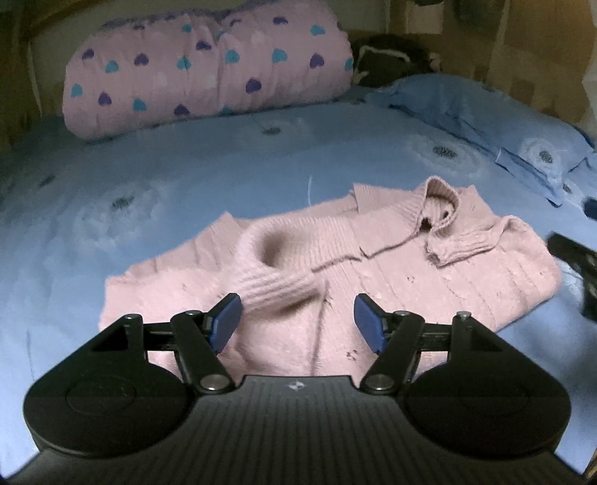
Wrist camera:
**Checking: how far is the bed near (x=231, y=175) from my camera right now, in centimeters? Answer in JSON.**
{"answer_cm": 43.6}

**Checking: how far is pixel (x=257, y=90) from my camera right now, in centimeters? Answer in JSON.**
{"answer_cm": 68.1}

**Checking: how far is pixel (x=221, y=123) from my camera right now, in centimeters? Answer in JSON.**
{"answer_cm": 66.7}

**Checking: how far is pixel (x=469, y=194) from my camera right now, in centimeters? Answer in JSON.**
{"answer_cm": 34.0}

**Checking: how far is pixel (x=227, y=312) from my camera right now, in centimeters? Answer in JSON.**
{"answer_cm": 11.9}

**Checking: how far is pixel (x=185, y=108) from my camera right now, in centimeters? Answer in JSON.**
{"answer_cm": 66.2}

